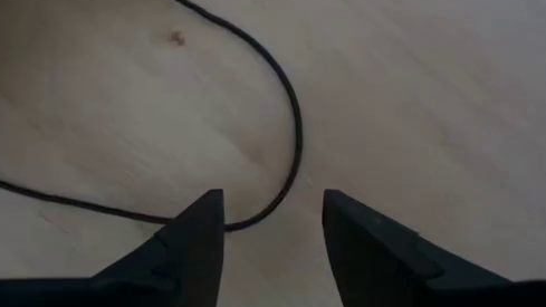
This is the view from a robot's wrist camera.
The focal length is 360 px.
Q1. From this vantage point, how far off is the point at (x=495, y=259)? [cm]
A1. 12.1

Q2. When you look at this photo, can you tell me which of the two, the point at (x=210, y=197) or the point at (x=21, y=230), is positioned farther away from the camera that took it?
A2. point at (x=21, y=230)

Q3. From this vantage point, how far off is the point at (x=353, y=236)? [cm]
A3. 8.5

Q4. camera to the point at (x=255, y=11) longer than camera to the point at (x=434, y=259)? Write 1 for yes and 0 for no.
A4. 1

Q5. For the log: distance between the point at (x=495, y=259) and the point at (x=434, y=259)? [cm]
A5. 6.9

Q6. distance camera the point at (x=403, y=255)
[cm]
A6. 6.8

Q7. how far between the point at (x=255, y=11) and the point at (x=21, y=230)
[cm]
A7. 11.4

